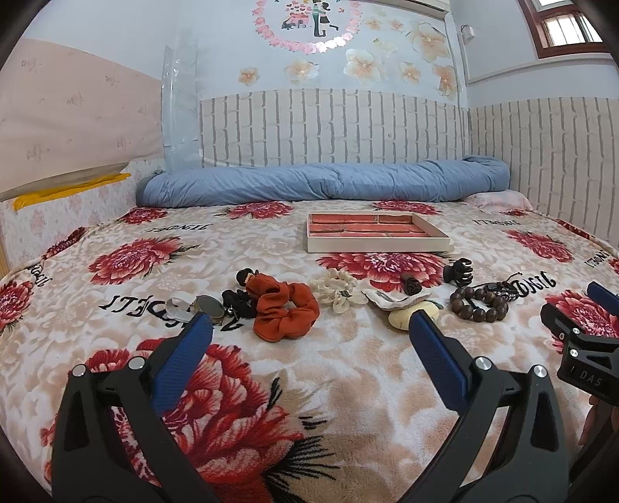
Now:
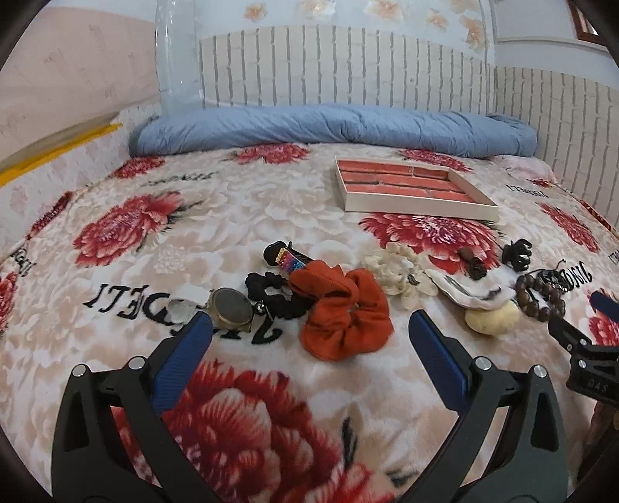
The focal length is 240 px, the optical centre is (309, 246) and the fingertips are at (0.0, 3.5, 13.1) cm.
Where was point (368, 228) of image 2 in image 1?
[323, 264]
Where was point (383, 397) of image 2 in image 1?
[306, 366]
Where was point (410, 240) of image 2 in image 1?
[357, 270]
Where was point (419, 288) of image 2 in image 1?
[350, 299]
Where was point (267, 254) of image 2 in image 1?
[239, 277]
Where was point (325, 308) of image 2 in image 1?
[264, 300]
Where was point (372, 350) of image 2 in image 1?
[301, 335]
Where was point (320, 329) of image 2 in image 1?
[264, 318]
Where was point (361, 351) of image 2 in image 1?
[292, 334]
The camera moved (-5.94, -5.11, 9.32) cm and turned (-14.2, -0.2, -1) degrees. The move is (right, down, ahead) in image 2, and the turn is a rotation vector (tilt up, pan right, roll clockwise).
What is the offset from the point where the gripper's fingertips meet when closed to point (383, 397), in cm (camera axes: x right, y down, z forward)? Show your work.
Same point in image 1: (306, 366)
Lens distortion: too large to triangulate
Depth ≈ 15.0 cm
Right of the camera ≈ 5.6 cm
Down from the camera ≈ 11.5 cm
Offset = (right, down, depth) - fingertips = (5.6, 11.5, 15.0) - (0.0, 3.5, 13.1) = (5.6, 8.0, 1.9) cm
Between the fingers? no
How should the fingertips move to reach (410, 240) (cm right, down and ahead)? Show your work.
Same point in image 1: (357, 270)
Lens distortion: too large to triangulate
Depth ≈ 32.7 cm
Right of the camera ≈ 14.7 cm
Down from the camera ≈ -0.9 cm
Offset = (right, down, depth) - fingertips = (14.7, -0.9, 32.7) - (0.0, 3.5, 13.1) = (14.7, -4.4, 19.6) cm
Between the fingers? no
